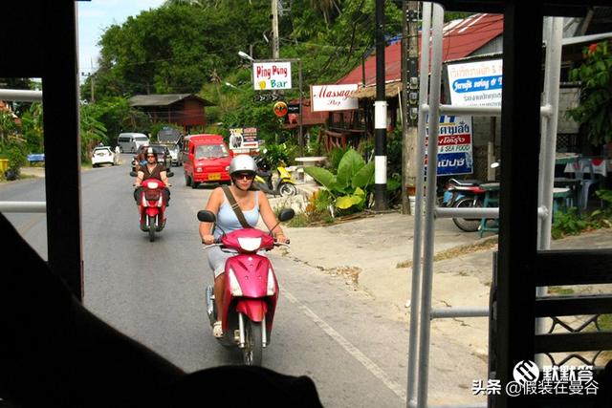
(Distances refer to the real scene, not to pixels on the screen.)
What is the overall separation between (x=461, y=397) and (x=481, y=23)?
49.9ft

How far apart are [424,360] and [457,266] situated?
23.4 ft

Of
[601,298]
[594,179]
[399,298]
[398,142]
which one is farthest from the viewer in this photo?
[398,142]

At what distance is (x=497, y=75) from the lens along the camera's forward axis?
40.9 feet

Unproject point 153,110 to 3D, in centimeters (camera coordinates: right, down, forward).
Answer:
(-1407, -864, 7288)

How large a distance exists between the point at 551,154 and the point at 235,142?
31.9 metres

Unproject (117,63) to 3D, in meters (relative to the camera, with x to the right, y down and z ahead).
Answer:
(-17.25, -12.84, 72.19)

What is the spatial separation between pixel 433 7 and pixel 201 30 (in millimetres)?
61466

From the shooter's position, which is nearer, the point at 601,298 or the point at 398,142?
the point at 601,298

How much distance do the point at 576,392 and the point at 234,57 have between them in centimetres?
6376

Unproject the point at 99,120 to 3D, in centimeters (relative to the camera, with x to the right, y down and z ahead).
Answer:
(-1757, -709, 6738)

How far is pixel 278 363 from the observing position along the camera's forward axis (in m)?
6.66

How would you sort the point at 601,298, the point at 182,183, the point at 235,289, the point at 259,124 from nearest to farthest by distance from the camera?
the point at 601,298
the point at 235,289
the point at 182,183
the point at 259,124

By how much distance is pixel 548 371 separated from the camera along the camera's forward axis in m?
2.29

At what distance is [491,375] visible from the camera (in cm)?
210

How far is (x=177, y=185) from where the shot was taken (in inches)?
1212

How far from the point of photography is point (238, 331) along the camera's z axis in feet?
21.0

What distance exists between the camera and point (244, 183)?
22.9ft

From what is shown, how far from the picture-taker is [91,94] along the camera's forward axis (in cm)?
7050

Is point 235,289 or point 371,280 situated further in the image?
point 371,280

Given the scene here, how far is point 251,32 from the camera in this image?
6038 cm

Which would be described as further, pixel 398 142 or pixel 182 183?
pixel 182 183

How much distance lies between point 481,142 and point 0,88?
16545 mm
